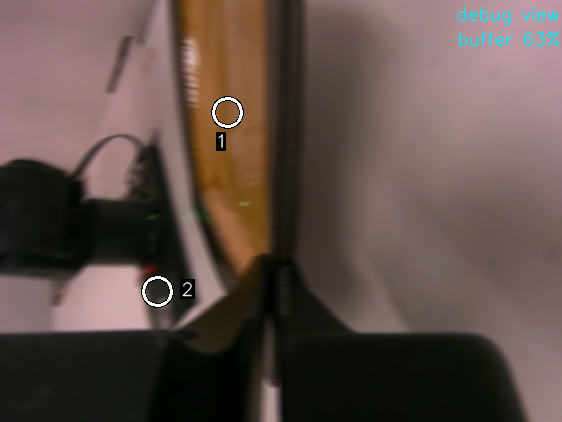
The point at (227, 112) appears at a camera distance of 0.242 m.
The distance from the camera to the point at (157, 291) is 0.340 m.
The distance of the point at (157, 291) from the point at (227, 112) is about 0.185 m.
